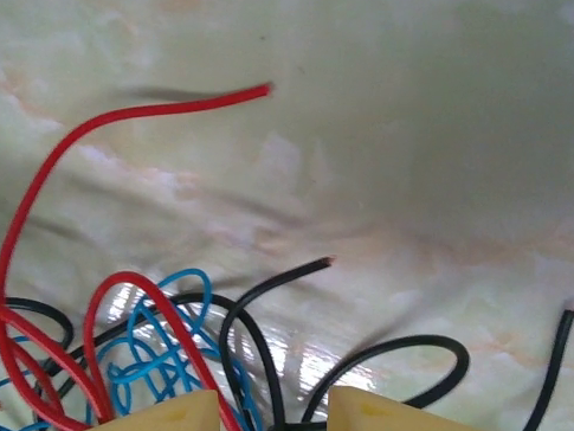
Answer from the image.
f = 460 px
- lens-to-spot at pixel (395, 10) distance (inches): 5.2
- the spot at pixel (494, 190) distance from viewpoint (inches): 5.4
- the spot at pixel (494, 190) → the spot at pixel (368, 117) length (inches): 1.6
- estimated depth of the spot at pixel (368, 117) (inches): 5.4
